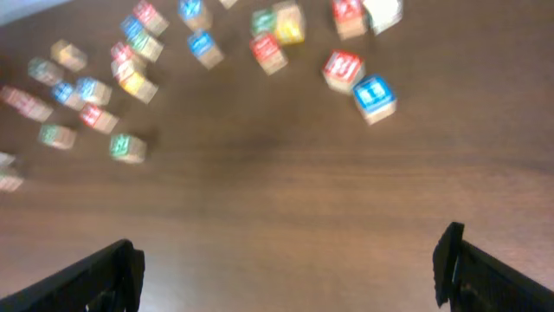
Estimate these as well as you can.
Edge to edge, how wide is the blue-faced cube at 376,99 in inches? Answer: 1.4
